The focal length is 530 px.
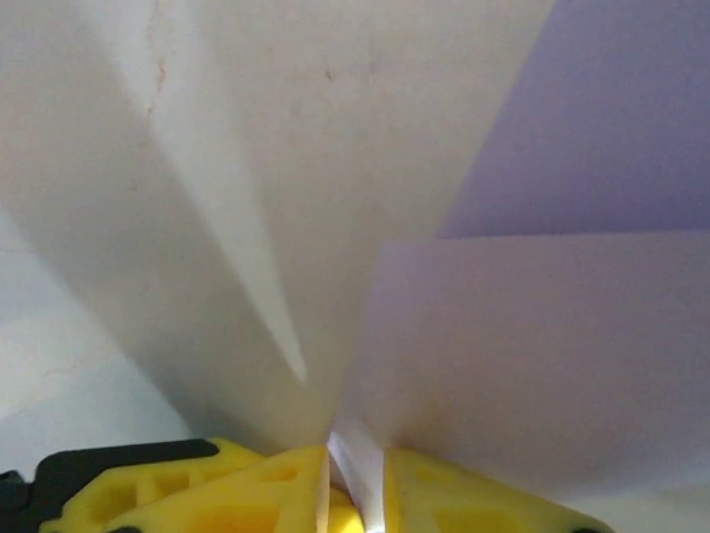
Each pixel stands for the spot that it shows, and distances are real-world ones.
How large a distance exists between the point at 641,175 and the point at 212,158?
0.082 m

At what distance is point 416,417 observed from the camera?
10.6cm

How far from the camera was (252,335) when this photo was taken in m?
0.127

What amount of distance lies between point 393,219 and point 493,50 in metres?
0.032

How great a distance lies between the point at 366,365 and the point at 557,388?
3.9 centimetres

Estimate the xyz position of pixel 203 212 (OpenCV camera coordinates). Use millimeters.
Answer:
(-35, -12, 122)

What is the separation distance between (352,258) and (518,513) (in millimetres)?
54

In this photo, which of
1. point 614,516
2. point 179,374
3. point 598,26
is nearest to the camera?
point 598,26

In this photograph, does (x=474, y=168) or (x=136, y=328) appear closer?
(x=474, y=168)

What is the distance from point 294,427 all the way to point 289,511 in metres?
0.064

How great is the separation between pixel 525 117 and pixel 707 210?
28 millimetres

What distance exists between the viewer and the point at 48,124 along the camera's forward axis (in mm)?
143

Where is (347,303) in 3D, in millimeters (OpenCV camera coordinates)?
(-2, 8, 109)

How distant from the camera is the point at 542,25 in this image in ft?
0.243

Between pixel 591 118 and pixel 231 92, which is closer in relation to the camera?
pixel 591 118

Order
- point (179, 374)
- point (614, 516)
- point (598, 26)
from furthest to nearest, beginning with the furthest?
point (179, 374)
point (614, 516)
point (598, 26)

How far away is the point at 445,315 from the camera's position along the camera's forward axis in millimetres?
97

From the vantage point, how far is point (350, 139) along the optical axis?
96 mm

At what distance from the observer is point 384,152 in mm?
93

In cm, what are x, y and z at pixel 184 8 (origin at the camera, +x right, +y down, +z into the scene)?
(-3.4, -5.1, 10.6)

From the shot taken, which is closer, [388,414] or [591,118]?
[591,118]

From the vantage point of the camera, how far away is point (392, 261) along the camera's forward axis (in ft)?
0.326

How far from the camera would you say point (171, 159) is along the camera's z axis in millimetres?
122
